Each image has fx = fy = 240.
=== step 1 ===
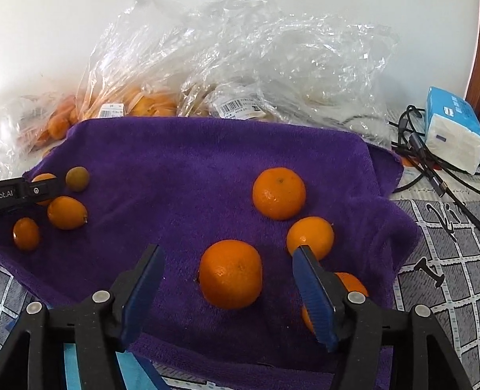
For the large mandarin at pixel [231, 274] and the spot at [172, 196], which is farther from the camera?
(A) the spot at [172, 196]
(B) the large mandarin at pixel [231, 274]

A

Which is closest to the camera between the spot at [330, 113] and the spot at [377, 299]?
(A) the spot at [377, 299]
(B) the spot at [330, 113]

A

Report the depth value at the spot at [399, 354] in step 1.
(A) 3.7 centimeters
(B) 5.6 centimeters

B

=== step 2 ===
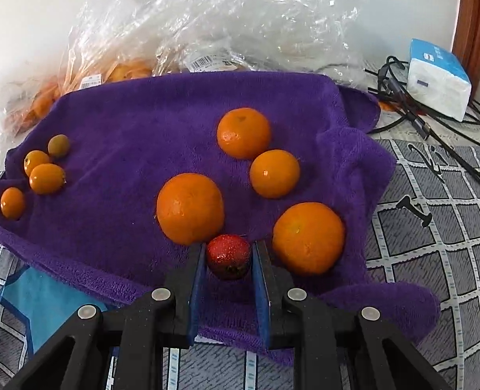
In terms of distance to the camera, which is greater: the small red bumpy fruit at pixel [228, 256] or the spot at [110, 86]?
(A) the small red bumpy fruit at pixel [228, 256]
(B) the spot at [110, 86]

B

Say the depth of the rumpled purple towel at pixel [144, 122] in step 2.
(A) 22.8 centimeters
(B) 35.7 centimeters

A

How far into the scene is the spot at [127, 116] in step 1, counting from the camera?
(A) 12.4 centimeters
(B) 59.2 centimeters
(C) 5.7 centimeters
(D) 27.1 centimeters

D

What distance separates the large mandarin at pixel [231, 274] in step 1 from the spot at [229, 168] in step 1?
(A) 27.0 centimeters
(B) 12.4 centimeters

B

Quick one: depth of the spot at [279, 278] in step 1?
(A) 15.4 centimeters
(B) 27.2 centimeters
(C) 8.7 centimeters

A

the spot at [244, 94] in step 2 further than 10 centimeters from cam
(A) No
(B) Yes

B

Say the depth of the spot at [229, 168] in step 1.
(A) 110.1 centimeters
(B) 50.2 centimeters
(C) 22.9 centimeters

C

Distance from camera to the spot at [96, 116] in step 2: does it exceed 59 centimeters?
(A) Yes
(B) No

B

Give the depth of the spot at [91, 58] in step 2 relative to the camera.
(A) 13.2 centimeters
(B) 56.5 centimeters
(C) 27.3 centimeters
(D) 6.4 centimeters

C

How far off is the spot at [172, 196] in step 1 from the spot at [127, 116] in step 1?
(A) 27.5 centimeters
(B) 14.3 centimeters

B

